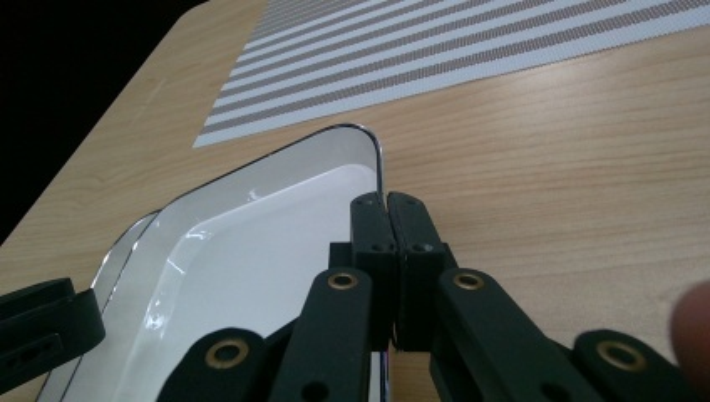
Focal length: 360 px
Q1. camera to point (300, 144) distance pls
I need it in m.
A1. The camera is 0.188 metres from point (300, 144).

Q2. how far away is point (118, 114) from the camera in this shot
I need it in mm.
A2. 405 millimetres or so.

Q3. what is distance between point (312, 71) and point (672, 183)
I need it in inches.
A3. approx 9.2 inches

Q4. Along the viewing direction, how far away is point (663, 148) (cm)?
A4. Looks like 14.3 centimetres.

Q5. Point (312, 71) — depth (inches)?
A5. Somewhere near 11.3 inches.

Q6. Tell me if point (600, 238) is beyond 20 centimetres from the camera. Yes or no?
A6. no

